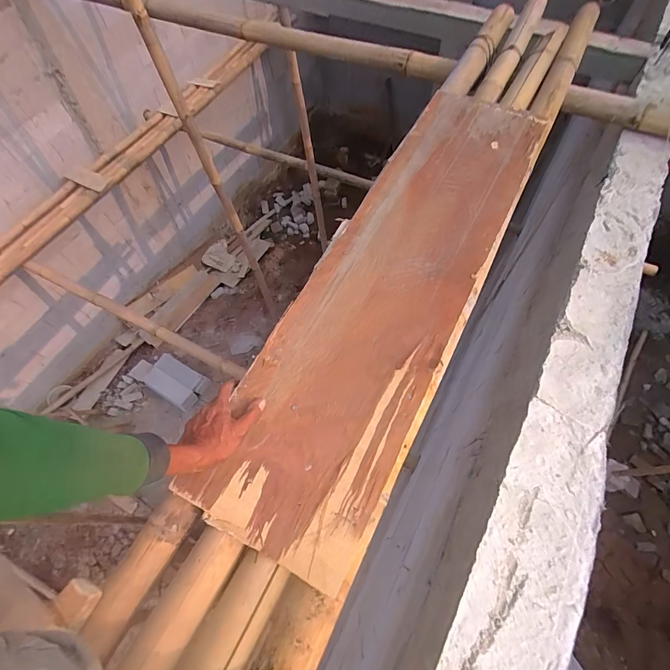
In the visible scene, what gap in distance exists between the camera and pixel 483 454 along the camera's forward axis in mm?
845

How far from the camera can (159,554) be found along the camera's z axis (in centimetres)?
56.6

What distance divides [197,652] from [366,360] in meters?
0.473

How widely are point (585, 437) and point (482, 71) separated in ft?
3.307

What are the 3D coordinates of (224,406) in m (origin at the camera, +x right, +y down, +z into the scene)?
(-0.185, 0.119, 0.619)

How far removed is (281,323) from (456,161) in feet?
1.835

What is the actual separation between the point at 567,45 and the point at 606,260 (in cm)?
63.5

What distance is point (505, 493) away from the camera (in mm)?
663

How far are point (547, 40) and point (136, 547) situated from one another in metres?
1.547

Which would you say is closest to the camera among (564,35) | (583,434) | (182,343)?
(583,434)

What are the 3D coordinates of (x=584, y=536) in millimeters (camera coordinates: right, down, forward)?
(420, 340, 625)

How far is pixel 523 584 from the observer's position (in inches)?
23.73

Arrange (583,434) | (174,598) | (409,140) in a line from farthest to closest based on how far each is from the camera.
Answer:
(409,140)
(583,434)
(174,598)

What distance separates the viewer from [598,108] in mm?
1059

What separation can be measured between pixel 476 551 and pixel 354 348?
400mm

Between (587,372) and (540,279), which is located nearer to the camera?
(587,372)

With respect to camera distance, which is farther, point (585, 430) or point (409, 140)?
point (409, 140)

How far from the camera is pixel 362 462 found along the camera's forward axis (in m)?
0.577

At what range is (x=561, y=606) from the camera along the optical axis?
0.585 meters

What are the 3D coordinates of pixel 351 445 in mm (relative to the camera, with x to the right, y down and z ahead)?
(27, 177, 593)

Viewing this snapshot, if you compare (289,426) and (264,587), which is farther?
(289,426)

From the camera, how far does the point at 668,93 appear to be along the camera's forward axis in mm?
1085

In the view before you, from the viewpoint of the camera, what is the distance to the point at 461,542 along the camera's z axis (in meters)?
0.711
